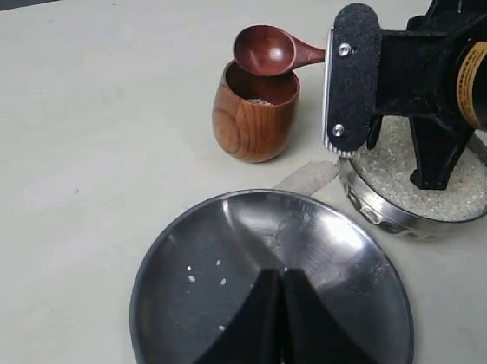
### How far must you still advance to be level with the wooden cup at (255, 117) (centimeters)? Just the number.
24.2

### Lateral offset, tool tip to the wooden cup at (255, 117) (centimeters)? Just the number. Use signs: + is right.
-1.9

